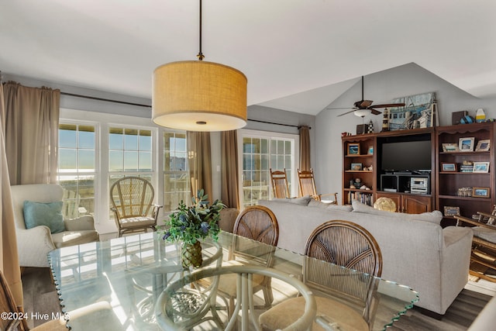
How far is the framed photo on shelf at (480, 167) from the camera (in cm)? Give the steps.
Edges: (473, 167), (489, 167)
Physical size ≈ 27.0 cm
Apparent size = 489 - 473 = 16 px
Focal length ≈ 260 px
Depth = focal length * physical size / apparent size = 260 * 27.0 / 16 = 438.8 cm
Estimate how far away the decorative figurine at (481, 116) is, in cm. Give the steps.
Edges: (480, 108), (480, 122)
Physical size ≈ 23.9 cm
Apparent size = 122 - 108 = 14 px
Depth = focal length * physical size / apparent size = 260 * 23.9 / 14 = 443.9 cm
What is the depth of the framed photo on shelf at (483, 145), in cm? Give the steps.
Edges: (475, 146), (490, 146)
Physical size ≈ 24.0 cm
Apparent size = 490 - 475 = 15 px
Depth = focal length * physical size / apparent size = 260 * 24.0 / 15 = 416.0 cm
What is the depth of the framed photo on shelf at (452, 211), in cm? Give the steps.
Edges: (443, 211), (459, 211)
Physical size ≈ 28.6 cm
Apparent size = 459 - 443 = 16 px
Depth = focal length * physical size / apparent size = 260 * 28.6 / 16 = 464.8 cm
